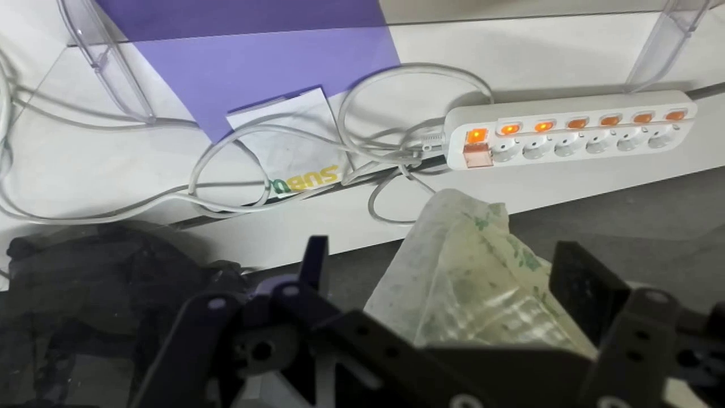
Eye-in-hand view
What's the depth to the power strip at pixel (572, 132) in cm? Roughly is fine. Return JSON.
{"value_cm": 52}

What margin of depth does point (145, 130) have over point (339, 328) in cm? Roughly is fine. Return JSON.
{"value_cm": 43}

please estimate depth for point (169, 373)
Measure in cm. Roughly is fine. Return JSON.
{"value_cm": 8}

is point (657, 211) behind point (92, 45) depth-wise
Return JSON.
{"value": true}

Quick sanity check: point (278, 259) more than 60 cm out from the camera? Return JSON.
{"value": true}

